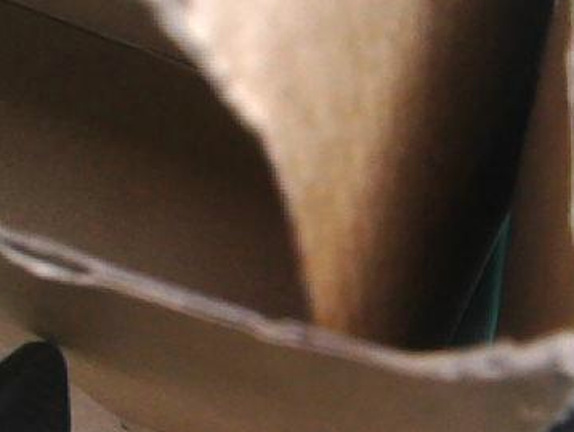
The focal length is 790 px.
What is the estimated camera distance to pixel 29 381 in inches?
4.13

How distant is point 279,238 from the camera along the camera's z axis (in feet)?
0.792

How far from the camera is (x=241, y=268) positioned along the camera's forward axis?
239 mm

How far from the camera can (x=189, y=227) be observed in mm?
245

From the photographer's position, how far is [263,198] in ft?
0.809

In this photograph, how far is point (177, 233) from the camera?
0.805 feet

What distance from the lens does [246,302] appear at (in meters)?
0.236
